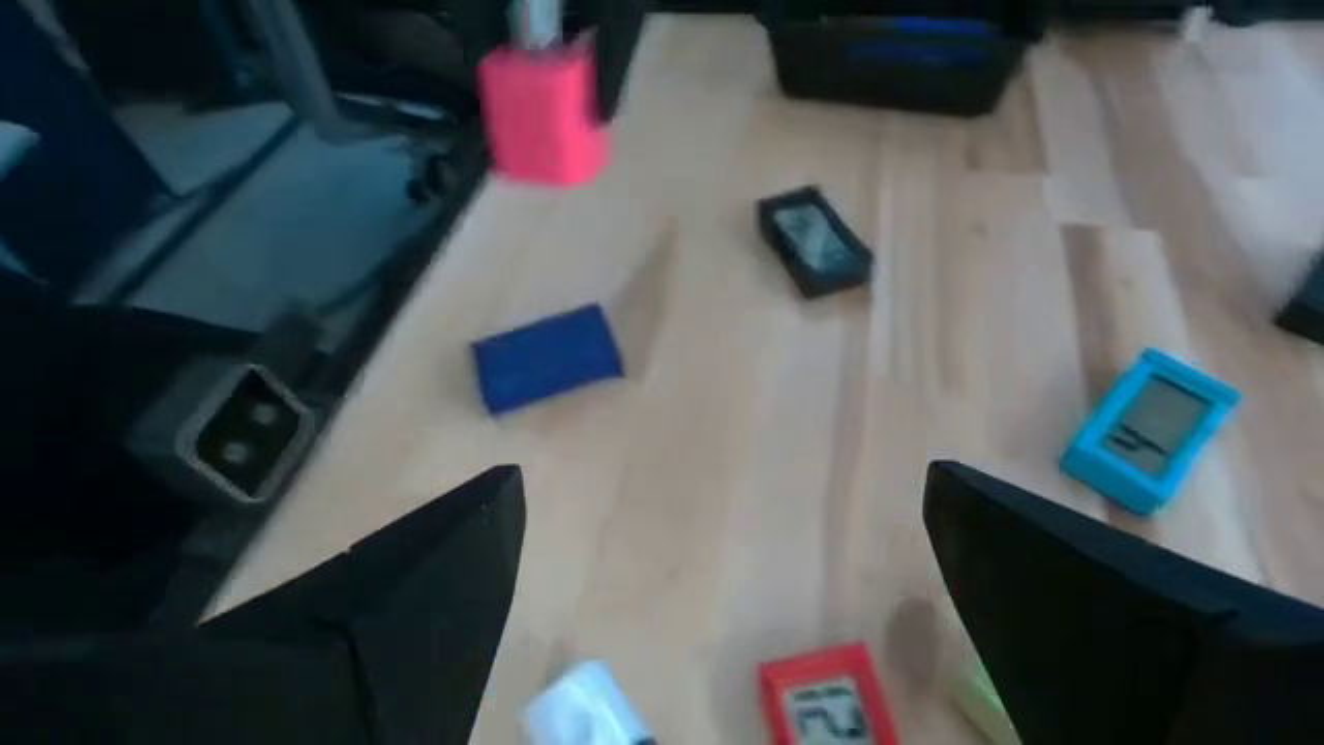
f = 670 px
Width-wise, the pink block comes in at 3.7 cm.
